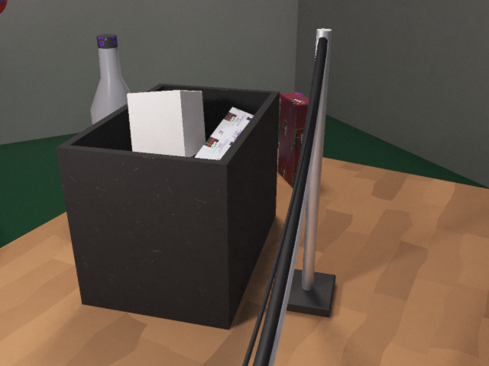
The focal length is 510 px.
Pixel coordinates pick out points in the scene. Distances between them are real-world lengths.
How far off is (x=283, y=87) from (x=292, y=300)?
4189 millimetres

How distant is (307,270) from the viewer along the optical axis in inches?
25.83

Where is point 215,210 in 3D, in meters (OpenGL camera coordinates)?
(-0.032, -0.030, -0.555)

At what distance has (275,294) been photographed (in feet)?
1.325

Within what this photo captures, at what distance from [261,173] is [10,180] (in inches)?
112.60

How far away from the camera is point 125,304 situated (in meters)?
0.647

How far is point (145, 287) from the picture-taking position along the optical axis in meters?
0.626

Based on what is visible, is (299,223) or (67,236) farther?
(67,236)

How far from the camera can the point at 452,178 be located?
320.5cm

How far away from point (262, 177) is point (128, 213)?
0.714ft

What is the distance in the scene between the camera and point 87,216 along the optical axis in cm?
60.2

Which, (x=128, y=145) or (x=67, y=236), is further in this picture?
(x=67, y=236)

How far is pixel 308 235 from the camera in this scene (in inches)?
25.00

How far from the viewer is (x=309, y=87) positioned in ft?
14.911

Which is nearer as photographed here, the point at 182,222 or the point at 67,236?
the point at 182,222

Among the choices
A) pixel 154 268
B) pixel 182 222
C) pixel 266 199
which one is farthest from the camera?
pixel 266 199

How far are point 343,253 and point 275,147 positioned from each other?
0.196 metres

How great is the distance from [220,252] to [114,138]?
22.7 cm

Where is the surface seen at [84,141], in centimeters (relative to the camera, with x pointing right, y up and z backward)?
(-19.2, 5.0, -60.9)

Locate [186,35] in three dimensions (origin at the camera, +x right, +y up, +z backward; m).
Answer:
(-0.468, 1.184, -4.073)

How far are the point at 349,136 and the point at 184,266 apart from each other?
3.450 meters

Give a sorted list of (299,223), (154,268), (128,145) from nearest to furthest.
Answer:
1. (299,223)
2. (154,268)
3. (128,145)

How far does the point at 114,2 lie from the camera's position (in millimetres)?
3724
